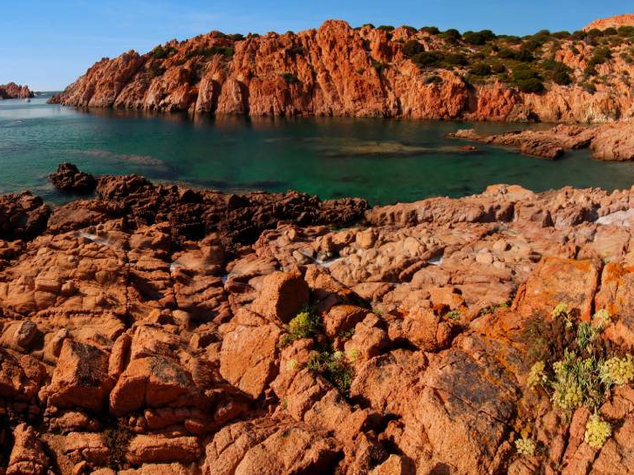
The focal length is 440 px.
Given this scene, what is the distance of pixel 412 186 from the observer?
34.8 meters

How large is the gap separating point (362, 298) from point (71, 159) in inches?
1559

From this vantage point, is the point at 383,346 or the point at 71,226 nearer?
the point at 383,346

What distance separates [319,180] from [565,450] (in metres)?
30.5

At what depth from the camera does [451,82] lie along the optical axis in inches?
2841

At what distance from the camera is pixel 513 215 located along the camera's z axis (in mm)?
24376

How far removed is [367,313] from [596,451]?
5318 millimetres

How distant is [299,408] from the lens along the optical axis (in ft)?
27.6

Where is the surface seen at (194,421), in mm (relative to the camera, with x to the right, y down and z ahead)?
(-2258, 3372, 8067)

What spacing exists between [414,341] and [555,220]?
1691cm

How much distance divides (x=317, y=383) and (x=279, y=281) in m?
3.32

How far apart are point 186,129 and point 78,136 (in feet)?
45.7

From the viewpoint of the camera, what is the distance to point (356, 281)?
1833 cm

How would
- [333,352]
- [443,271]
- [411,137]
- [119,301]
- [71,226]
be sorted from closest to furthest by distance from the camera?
[333,352], [119,301], [443,271], [71,226], [411,137]

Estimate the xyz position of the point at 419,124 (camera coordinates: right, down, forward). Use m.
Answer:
(15.76, -17.41, 67.85)

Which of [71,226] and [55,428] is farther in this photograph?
[71,226]

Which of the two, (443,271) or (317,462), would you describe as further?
(443,271)

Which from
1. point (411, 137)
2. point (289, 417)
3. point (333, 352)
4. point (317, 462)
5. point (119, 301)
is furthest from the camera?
point (411, 137)

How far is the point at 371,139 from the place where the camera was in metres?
54.4

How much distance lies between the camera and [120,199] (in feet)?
94.7

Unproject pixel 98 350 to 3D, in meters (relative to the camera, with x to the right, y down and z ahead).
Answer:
(-4.61, 2.39, 9.24)

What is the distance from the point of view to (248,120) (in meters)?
72.5

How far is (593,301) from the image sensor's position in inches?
355
